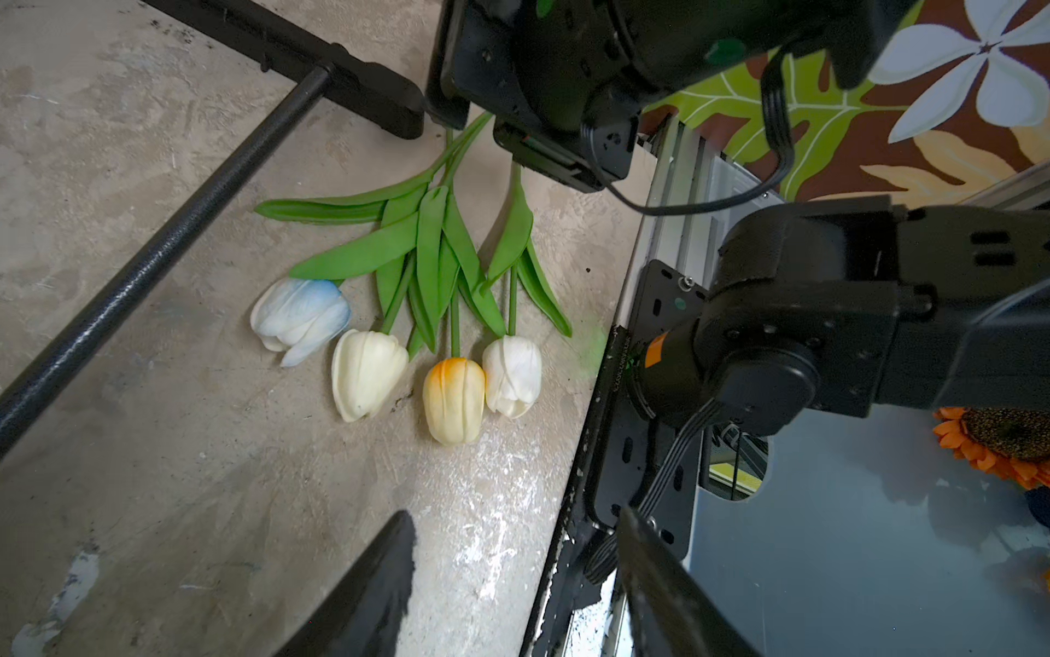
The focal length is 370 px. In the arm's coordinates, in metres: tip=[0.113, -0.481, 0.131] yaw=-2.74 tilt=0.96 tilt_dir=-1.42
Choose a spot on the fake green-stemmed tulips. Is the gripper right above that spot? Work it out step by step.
Fake green-stemmed tulips: at (364, 373)
Where the gripper would land: (446, 522)
Gap right in the picture ~ -0.050 m
Gap up in the picture ~ 0.063 m
Picture right, in the arm's axes = (cos(yaw), sin(yaw)) = (cos(-2.74), sin(-2.74)) = (-0.920, -0.391)
Picture up, in the arm's axes = (-sin(yaw), cos(yaw)) = (0.391, -0.920)
Move = gap right * picture right + gap up * picture up = -0.050 * (-0.920, -0.391) + 0.063 * (0.391, -0.920) = (0.071, -0.038) m
Goal = tip + move = (0.113, -0.481) + (0.071, -0.038) = (0.184, -0.519) m
Distance to move = sqrt(0.071**2 + (-0.038)**2) = 0.081 m
Lined up (within 0.02 m)? 0.081 >= 0.02, so no
